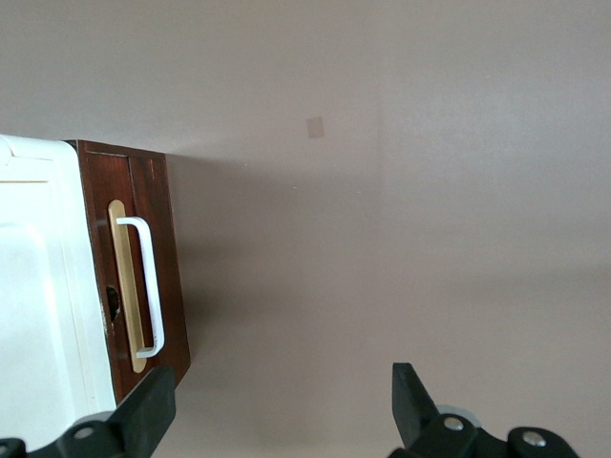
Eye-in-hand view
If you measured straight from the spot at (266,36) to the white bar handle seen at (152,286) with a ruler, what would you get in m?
About 0.381m apart.
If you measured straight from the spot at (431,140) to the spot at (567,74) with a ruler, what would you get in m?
About 0.210m apart.
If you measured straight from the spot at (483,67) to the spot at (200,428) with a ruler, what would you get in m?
About 0.731m apart.
